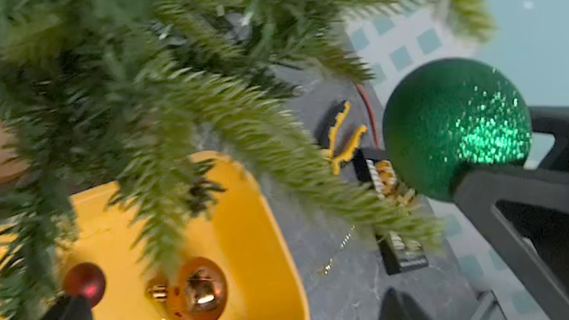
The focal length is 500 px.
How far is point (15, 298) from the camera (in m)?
0.158
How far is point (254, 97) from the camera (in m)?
0.197
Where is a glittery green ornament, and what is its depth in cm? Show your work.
Location: (455, 110)
Endpoints: (422, 65), (475, 165)
Size in the image = √((475 - 422)² + (165 - 65)²) = 113 px
True size ≈ 4.4 cm
Depth = focal length × true size / size in the image = 500 × 4.4 / 113 = 19.5 cm
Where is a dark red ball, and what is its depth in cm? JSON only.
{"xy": [84, 281], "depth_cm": 32.9}
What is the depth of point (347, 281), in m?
0.546
